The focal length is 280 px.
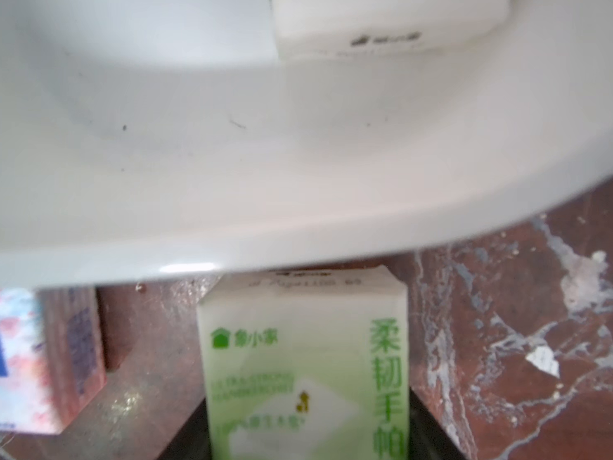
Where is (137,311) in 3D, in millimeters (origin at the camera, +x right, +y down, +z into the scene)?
(-69, 31, 115)

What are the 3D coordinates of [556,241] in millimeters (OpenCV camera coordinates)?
(91, 4, 100)

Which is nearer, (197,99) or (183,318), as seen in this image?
(197,99)

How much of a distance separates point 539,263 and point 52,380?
175mm

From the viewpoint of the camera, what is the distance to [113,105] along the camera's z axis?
0.301 feet

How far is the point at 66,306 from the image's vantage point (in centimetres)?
9.7

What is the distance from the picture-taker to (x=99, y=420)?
130 millimetres

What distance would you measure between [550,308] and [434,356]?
0.155 feet

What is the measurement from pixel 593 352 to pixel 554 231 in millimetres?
53

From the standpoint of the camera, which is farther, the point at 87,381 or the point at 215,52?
the point at 87,381

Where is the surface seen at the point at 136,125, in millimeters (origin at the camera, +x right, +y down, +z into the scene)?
(-57, -32, 93)

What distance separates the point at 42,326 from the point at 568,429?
0.678 ft

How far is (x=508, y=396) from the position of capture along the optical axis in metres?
0.12

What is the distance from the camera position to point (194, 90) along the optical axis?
9.0 centimetres

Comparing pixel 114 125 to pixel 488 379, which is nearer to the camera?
pixel 114 125

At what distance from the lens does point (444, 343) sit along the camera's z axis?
0.371 feet

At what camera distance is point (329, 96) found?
8.7 centimetres

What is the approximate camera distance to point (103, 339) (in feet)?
0.39

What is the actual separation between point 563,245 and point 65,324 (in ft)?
0.59

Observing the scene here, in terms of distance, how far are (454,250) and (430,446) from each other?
61 mm

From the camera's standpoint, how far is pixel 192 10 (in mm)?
84
